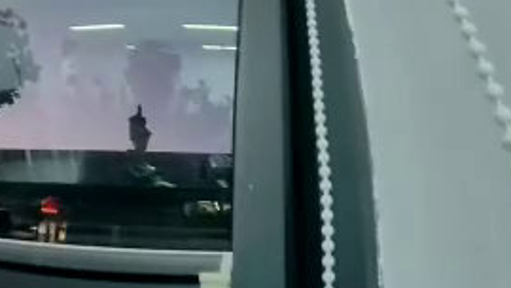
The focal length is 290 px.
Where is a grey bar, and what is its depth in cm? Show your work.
Location: (260, 110)
Endpoints: (237, 88), (286, 88)
Size in the image = 286 - 237 = 49 px
Real size ~ 3.1 cm
Distance from the camera = focal length * real size / size in the image = 290 * 3.1 / 49 = 18.3 cm
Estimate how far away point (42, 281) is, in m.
0.14
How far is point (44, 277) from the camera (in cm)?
14.0
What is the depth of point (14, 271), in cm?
13.7
